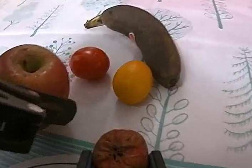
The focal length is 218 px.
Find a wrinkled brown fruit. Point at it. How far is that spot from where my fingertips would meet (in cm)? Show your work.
Where the fingertips would meet: pixel (122, 159), depth: about 12.9 cm
Wrinkled brown fruit: pixel (120, 163), depth: about 10.3 cm
Ahead = object depth - fingertip depth = 10.3 - 12.9 = -2.6 cm
Right of the fingertips: about -0.1 cm
Down from the fingertips: about -0.6 cm
Distance = sqrt(ahead^2 + right^2 + down^2) = sqrt((-2.6)^2 + (-0.1)^2 + (-0.6)^2) = 2.7 cm
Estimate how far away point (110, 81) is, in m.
0.198
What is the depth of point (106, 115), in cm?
17.4
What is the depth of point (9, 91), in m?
0.093
